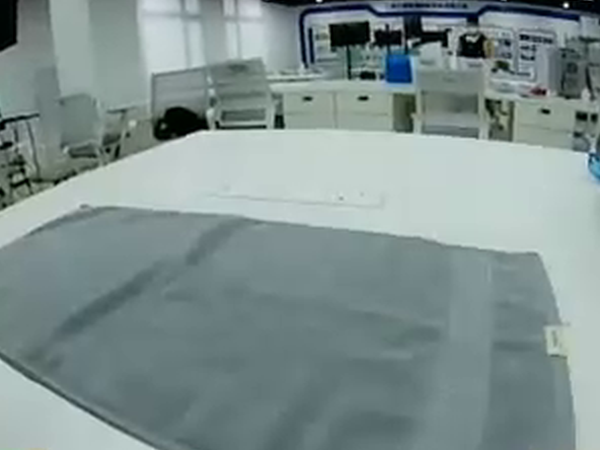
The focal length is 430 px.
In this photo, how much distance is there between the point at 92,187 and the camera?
33.23 inches

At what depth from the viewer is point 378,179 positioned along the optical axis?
719 millimetres

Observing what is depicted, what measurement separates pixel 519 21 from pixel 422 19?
1.629 metres

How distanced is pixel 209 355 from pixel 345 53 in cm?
659.6

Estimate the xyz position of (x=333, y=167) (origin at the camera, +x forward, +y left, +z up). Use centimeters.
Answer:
(81.8, -6.4, 11.1)

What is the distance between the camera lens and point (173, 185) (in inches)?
30.74

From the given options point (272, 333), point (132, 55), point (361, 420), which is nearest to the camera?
point (361, 420)

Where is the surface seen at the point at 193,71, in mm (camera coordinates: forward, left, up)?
(3128, 802, 1206)

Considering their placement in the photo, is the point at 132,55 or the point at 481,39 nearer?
the point at 132,55

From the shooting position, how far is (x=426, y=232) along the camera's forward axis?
50.6 centimetres

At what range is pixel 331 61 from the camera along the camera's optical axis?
665.7cm

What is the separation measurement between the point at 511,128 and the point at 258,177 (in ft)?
7.636

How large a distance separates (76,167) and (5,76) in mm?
2311

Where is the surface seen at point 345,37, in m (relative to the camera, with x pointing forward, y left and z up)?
(5.980, -0.701, 2.811)

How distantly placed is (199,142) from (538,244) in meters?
0.958

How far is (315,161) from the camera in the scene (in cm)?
86.7

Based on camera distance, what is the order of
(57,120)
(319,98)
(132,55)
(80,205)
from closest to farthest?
(80,205) < (319,98) < (57,120) < (132,55)

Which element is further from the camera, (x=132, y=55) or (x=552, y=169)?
(x=132, y=55)

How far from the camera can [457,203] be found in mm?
595

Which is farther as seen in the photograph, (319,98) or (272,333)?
(319,98)

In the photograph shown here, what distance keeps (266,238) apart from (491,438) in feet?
1.152

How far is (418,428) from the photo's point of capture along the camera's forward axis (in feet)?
0.757

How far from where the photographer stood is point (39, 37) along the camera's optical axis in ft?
14.176
